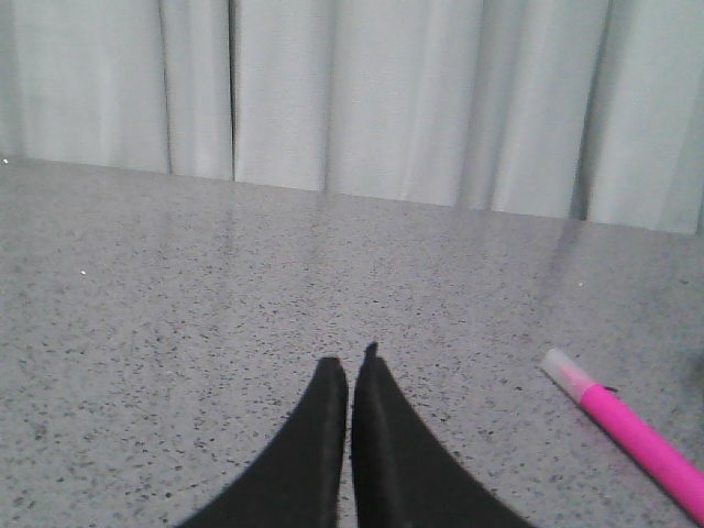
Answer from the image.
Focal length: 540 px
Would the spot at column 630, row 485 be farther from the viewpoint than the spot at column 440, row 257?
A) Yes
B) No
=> B)
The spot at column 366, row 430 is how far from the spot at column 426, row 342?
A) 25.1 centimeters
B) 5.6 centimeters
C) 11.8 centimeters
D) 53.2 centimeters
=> A)
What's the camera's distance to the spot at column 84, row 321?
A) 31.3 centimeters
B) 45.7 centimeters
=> A)
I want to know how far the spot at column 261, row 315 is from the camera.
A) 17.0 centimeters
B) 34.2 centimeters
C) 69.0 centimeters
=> B)
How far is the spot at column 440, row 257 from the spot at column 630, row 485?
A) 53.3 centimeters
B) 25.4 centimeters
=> B)
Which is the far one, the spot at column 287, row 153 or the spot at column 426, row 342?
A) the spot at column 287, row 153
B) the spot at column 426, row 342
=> A)
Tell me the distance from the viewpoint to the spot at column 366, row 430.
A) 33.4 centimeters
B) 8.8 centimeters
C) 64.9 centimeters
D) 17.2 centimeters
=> B)
